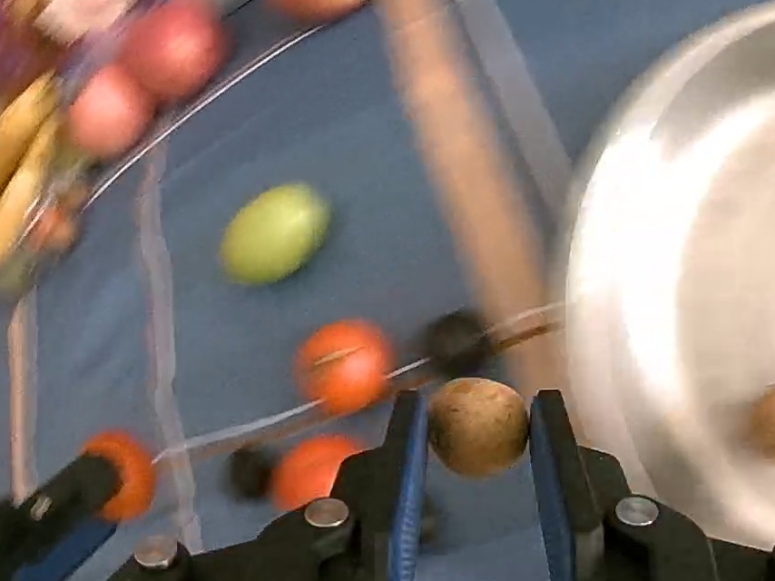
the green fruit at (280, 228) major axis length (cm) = 5.7
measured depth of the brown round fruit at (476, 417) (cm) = 11.3
